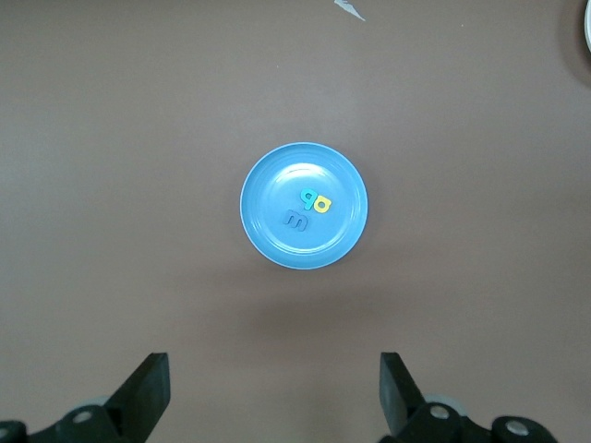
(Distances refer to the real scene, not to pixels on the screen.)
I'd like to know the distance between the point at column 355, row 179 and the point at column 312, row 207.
Around 7.9 cm, point to point.
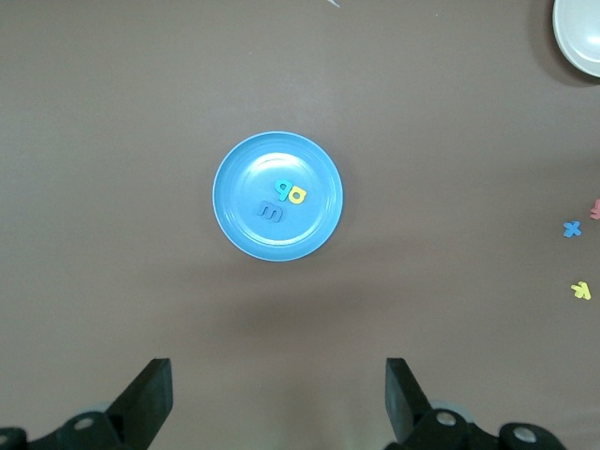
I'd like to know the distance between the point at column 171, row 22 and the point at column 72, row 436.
Around 57.4 cm, point to point.
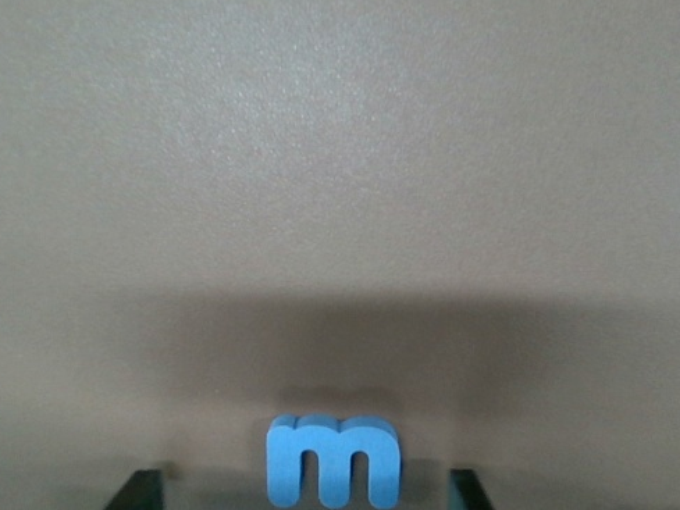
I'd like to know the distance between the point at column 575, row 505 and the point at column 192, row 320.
Around 12.1 cm, point to point.
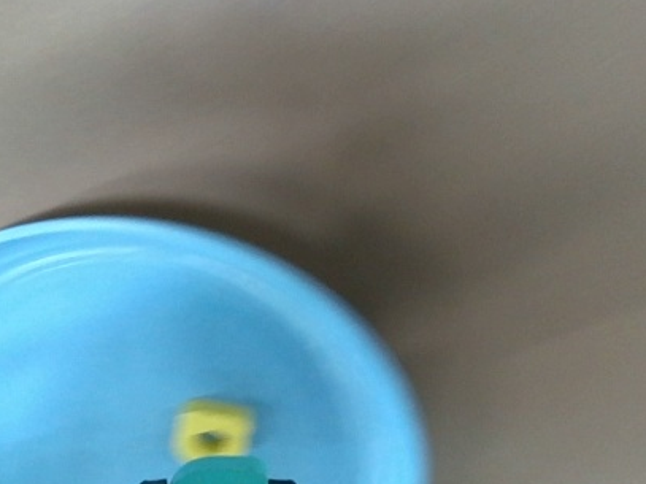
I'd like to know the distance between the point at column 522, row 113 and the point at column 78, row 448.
Around 18.6 cm, point to point.
